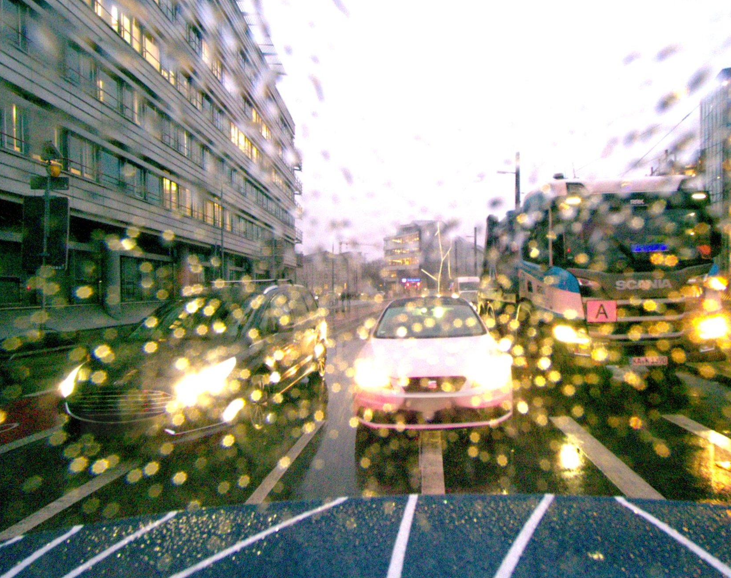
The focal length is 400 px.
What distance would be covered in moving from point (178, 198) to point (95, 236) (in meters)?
5.35

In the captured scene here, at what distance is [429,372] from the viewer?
4114mm

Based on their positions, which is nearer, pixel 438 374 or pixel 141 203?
pixel 438 374

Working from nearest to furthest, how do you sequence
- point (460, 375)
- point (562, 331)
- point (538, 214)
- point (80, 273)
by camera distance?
point (460, 375) → point (562, 331) → point (538, 214) → point (80, 273)

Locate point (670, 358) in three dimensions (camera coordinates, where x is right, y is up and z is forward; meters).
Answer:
(4.09, -0.92, 4.88)

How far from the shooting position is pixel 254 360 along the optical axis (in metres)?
4.84

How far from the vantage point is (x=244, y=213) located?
3294 cm

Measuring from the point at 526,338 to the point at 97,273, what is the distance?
18.5 m

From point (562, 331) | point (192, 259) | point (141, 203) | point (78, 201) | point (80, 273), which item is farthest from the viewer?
point (192, 259)

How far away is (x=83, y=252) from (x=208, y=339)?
14345mm

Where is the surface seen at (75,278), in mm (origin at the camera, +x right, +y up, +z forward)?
(-11425, 414, 17787)

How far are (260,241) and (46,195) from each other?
24.6 meters

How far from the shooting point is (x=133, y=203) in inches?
741

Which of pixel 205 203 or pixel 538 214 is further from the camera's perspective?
pixel 205 203

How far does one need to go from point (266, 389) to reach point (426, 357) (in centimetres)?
195

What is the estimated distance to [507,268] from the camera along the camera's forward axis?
925 cm

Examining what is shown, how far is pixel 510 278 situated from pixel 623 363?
14.2ft

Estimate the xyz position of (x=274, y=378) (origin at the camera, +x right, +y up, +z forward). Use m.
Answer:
(-1.10, -1.13, 5.24)

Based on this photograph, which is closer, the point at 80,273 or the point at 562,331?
the point at 562,331

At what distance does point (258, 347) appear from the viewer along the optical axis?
5.07 m

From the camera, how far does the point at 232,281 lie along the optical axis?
1323 inches

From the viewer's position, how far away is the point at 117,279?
18515 mm

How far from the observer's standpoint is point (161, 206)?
841 inches
